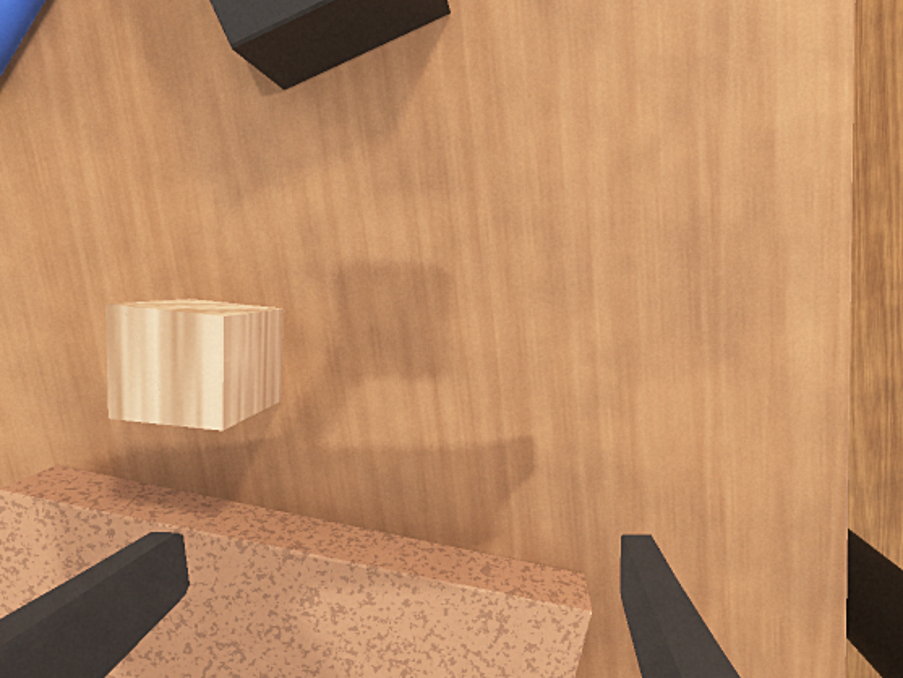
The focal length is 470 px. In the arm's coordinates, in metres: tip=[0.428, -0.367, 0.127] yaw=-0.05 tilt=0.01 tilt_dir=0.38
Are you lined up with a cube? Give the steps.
Cube: at (192, 362)
Spot straight below the gripper: (457, 428)
Offset right in the picture ≈ -0.079 m
Offset up in the picture ≈ 0.034 m
Picture right, in the arm's axes = (cos(yaw), sin(yaw)) = (cos(-0.05), sin(-0.05)) = (0.999, -0.050)
Picture up, in the arm's axes = (-sin(yaw), cos(yaw)) = (0.050, 0.999)
Move = offset right * picture right + offset up * picture up = -0.079 * (0.999, -0.050) + 0.034 * (0.050, 0.999) = (-0.077, 0.038) m
Target = tip + move = (0.428, -0.367) + (-0.077, 0.038) = (0.351, -0.329) m
Length of the move = sqrt((-0.077)^2 + 0.038^2) = 0.086 m
Lined up (within 0.02 m)? 0.086 >= 0.02, so no
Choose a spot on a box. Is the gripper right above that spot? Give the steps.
Box: at (300, 620)
Spot straight below the gripper: (457, 428)
Offset right in the picture ≈ -0.058 m
Offset up in the picture ≈ -0.067 m
Picture right, in the arm's axes = (cos(yaw), sin(yaw)) = (cos(-0.05), sin(-0.05)) = (0.999, -0.050)
Picture up, in the arm's axes = (-sin(yaw), cos(yaw)) = (0.050, 0.999)
Move = offset right * picture right + offset up * picture up = -0.058 * (0.999, -0.050) + (-0.067) * (0.050, 0.999) = (-0.061, -0.064) m
Target = tip + move = (0.428, -0.367) + (-0.061, -0.064) = (0.367, -0.431) m
Length of the move = sqrt((-0.061)^2 + (-0.064)^2) = 0.088 m
Lined up (within 0.02 m)? 0.088 >= 0.02, so no
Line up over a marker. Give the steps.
Marker: at (21, 0)
Spot straight below the gripper: (457, 428)
Offset right in the picture ≈ -0.144 m
Offset up in the picture ≈ 0.156 m
Picture right, in the arm's axes = (cos(yaw), sin(yaw)) = (cos(-0.05), sin(-0.05)) = (0.999, -0.050)
Picture up, in the arm's axes = (-sin(yaw), cos(yaw)) = (0.050, 0.999)
Move = offset right * picture right + offset up * picture up = -0.144 * (0.999, -0.050) + 0.156 * (0.050, 0.999) = (-0.136, 0.163) m
Target = tip + move = (0.428, -0.367) + (-0.136, 0.163) = (0.292, -0.204) m
Length of the move = sqrt((-0.136)^2 + 0.163^2) = 0.212 m
Already lined up (within 0.02 m)? 0.212 >= 0.02, so no
